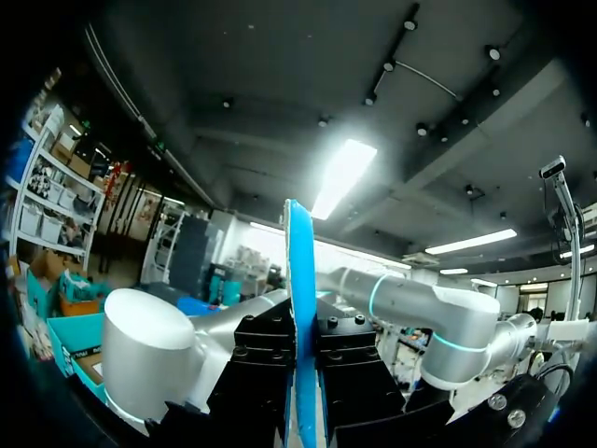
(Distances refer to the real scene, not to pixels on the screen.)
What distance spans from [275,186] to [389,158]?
2116mm

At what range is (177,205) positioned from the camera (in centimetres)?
401.4

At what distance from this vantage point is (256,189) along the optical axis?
394.1 cm

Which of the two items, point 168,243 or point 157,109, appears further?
point 168,243

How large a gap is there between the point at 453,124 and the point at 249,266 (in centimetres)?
444.8

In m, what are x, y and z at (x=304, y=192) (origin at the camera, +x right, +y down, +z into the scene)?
(0.006, -0.648, 3.454)

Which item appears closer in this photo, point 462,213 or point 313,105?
point 313,105

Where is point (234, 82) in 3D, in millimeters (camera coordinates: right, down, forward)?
(-802, -1689, 1699)

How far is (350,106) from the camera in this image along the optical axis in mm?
1726

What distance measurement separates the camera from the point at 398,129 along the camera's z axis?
176.7 cm

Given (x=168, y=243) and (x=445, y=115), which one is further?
(x=168, y=243)

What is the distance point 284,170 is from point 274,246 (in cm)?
209.1

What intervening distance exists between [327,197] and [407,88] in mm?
1747

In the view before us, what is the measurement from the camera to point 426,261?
443.8 cm

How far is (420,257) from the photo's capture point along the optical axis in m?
4.267

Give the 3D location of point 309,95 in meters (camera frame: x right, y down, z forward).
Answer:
(0.052, -1.408, 1.734)

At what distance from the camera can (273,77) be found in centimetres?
158.8

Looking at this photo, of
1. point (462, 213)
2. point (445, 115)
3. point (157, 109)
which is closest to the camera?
point (445, 115)

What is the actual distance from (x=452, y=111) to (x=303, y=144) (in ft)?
6.154

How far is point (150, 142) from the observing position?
230.1cm

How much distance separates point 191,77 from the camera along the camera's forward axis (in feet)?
5.331

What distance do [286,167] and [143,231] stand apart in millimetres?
3397

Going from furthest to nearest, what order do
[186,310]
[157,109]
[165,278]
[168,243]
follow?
[168,243] > [165,278] > [157,109] > [186,310]
